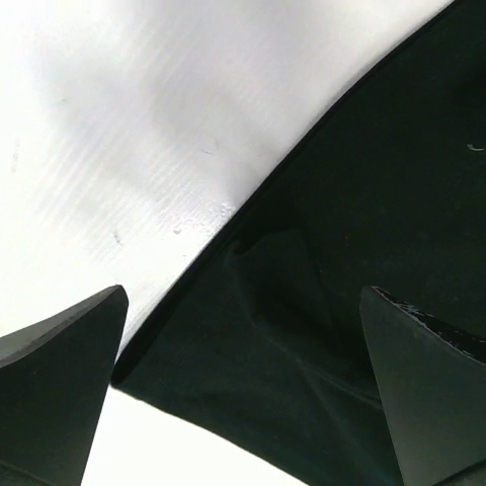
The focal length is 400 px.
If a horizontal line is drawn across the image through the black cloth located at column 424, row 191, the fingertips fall below it.
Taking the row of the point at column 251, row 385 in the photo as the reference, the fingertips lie above it.
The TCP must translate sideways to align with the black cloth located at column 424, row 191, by 8.0 centimeters right.
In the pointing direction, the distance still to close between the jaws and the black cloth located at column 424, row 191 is 5.0 centimeters.
